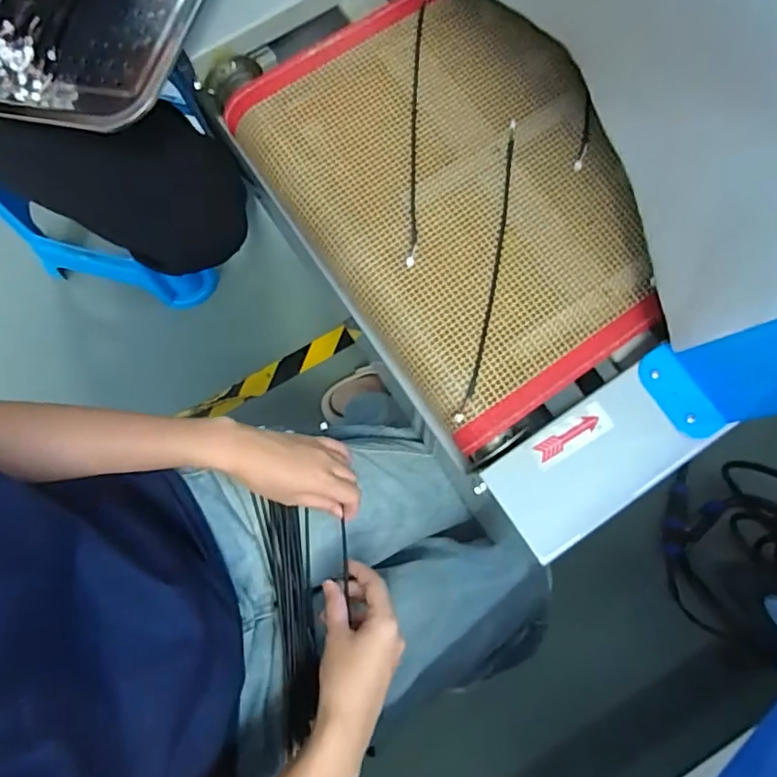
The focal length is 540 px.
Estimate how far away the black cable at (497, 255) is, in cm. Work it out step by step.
Endpoints: (516, 123), (459, 426)
True size: about 27.1 cm
Apparent size = sqrt((516 - 459)^2 + (426 - 123)^2) = 308 px
Depth = focal length * true size / apparent size = 540 * 27.1 / 308 = 47.5 cm
